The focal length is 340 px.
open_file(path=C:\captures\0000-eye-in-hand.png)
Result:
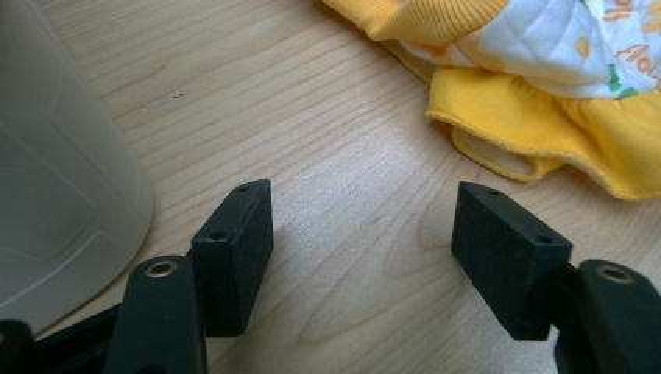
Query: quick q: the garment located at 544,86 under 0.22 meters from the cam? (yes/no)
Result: yes
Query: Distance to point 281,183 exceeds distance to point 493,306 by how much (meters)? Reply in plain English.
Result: Point 281,183 is 0.043 meters farther back.
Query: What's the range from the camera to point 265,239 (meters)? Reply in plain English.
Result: It's roughly 0.088 meters from the lens.
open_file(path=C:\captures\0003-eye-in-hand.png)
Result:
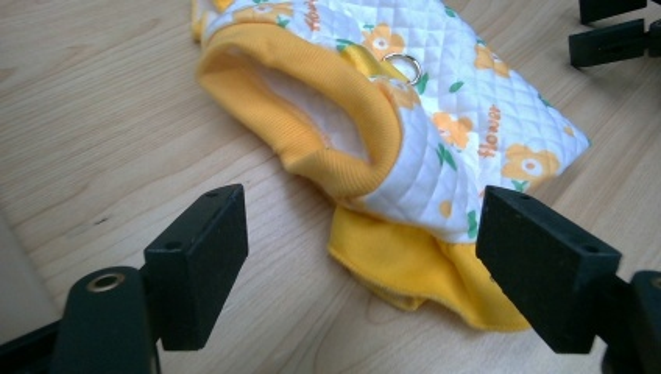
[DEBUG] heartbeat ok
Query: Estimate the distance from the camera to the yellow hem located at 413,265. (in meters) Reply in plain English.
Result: Around 0.142 meters.
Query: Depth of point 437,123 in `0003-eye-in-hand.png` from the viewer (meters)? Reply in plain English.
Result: Point 437,123 in `0003-eye-in-hand.png` sits about 0.191 meters away.
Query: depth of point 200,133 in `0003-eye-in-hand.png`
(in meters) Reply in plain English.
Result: Its depth is about 0.177 meters.
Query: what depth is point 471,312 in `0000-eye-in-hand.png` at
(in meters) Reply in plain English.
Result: Close to 0.098 meters.
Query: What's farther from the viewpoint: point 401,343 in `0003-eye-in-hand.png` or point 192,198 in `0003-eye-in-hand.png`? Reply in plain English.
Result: Point 192,198 in `0003-eye-in-hand.png` sits farther back.
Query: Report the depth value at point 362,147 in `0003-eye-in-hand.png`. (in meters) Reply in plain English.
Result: Around 0.143 meters.
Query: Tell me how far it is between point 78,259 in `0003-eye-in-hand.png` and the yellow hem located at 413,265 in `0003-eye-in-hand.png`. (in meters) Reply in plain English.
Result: That's roughly 0.139 meters.
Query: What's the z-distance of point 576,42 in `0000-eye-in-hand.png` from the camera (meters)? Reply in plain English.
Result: Roughly 0.106 meters from the viewpoint.
